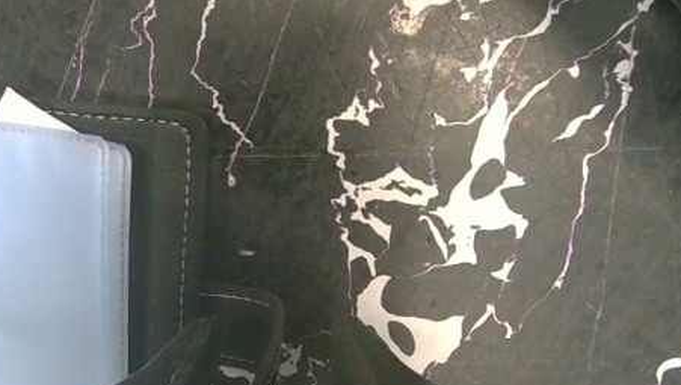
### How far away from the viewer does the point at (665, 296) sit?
~6 inches

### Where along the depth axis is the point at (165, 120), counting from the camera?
~6 inches

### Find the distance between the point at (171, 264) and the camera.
~6 inches

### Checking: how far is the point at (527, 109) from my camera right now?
~6 inches

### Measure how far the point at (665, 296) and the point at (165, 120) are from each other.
~5 inches

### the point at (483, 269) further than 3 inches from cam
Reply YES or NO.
YES

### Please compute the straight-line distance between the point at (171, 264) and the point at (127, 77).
~2 inches

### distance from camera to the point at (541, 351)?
~6 inches

